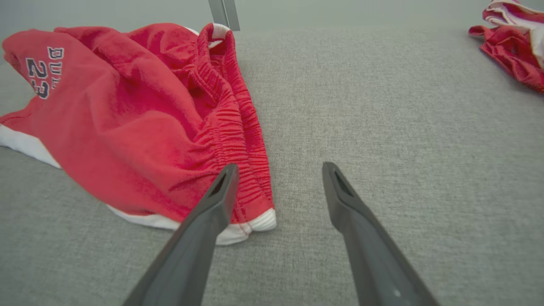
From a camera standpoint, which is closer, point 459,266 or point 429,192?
point 459,266

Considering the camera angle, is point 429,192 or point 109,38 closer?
point 429,192

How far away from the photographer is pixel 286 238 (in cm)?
11.2

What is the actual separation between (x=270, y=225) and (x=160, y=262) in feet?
0.20

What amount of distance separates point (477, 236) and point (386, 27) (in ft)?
0.95

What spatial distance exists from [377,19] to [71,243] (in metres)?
0.74

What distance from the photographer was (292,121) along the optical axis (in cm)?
16.4

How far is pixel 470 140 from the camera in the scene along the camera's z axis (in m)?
0.14

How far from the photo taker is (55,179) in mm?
151

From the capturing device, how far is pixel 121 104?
0.14 metres

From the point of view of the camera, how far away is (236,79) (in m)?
0.17

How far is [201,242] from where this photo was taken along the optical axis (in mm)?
68

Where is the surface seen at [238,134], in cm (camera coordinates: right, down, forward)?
(-2.0, -1.1, 12.5)

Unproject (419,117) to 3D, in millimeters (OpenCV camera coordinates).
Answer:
(111, -27, 156)

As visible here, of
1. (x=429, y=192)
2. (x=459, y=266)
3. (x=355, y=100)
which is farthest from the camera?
(x=355, y=100)

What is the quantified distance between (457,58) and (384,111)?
0.13m

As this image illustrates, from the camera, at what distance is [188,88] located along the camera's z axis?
6.73 inches

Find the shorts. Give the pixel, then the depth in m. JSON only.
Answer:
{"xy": [140, 127], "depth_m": 0.118}
